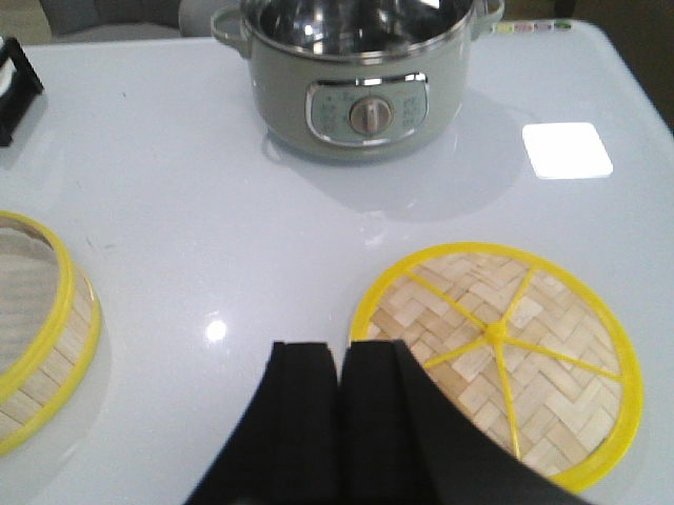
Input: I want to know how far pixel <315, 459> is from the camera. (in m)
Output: 0.081 metres
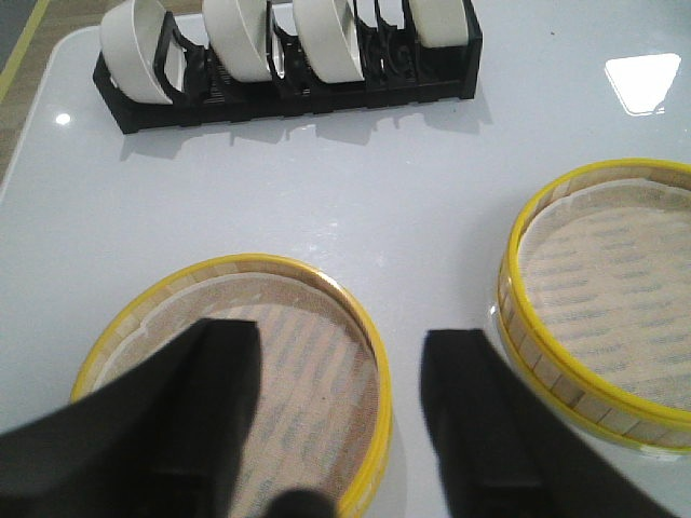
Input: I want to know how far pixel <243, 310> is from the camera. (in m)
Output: 0.439 metres
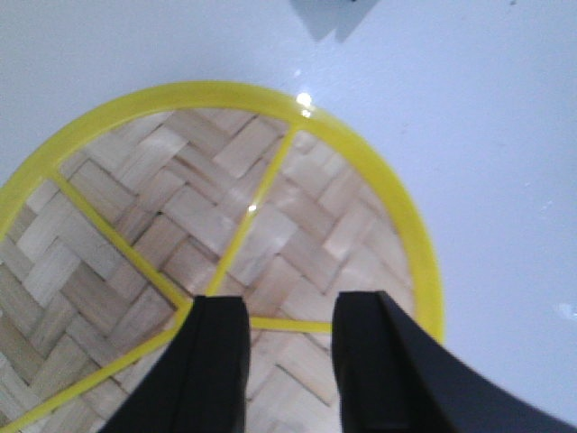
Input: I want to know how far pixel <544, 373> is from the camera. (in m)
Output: 0.318 metres
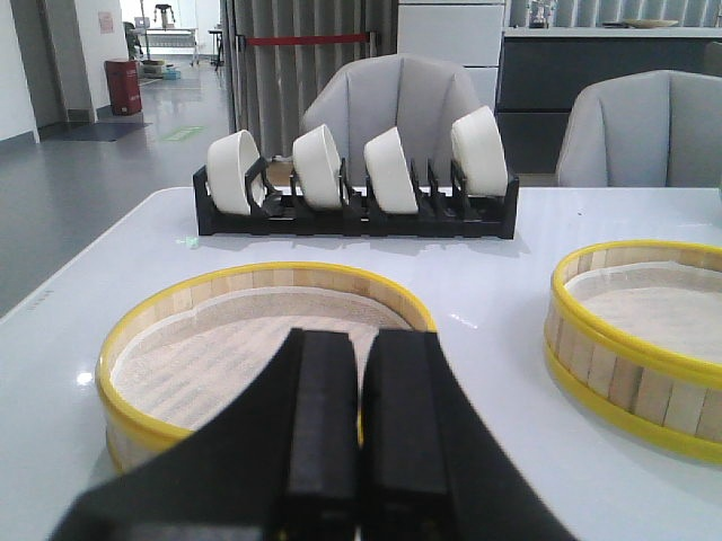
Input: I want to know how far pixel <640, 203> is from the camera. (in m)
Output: 0.839 metres
